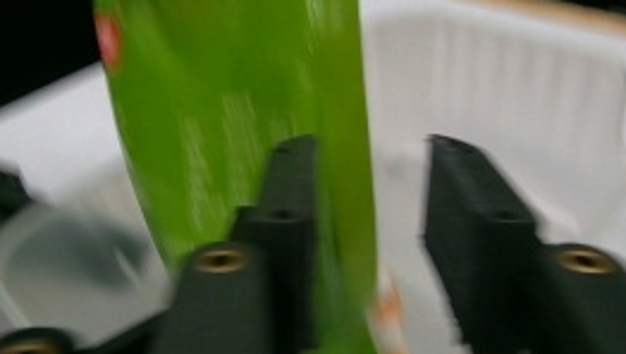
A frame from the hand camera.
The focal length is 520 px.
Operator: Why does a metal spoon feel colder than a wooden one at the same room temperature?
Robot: Metal conducts heat away from your hand faster than wood does.
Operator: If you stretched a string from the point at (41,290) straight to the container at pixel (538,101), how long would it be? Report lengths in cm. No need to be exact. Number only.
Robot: 23
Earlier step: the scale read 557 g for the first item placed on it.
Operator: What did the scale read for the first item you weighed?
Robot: The scale read 557 g.
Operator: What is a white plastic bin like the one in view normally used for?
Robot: Holding or storing items.
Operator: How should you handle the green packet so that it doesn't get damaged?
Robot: Grip it gently but firmly, without squeezing hard enough to burst it.
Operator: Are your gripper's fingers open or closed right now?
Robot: They are open.
